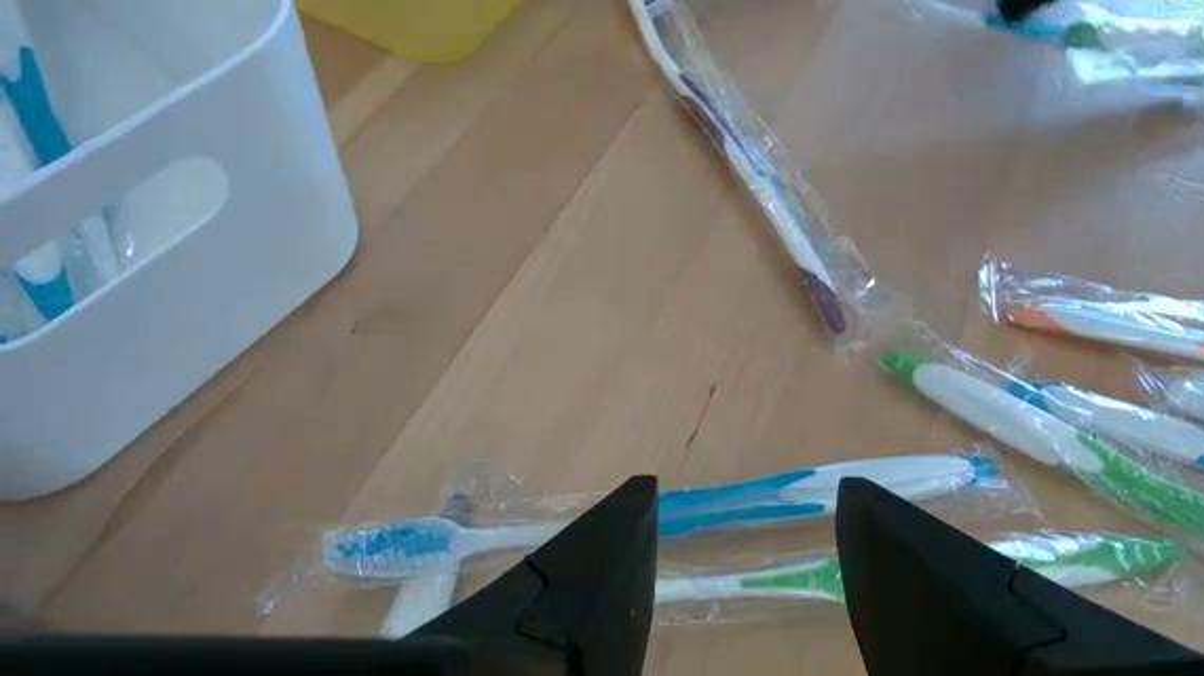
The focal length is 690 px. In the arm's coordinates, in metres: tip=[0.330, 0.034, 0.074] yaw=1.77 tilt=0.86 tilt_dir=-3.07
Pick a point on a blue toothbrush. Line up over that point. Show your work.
Blue toothbrush: pixel (719, 501)
Going straight down, the gripper lands at: (679, 606)
Offset right in the picture ≈ 0.009 m
Offset up in the picture ≈ 0.026 m
Picture right, in the arm's axes = (cos(yaw), sin(yaw)) = (cos(1.77), sin(1.77)) = (-0.198, 0.980)
Picture up, in the arm's axes = (-sin(yaw), cos(yaw)) = (-0.980, -0.198)
Move = offset right * picture right + offset up * picture up = 0.009 * (-0.198, 0.980) + 0.026 * (-0.980, -0.198) = (-0.027, 0.004) m
New position = tip + move = (0.330, 0.034) + (-0.027, 0.004) = (0.303, 0.038) m
Length of the move = sqrt((-0.027)^2 + 0.004^2) = 0.027 m
Already lined up (within 0.02 m)? 0.027 >= 0.02, so no
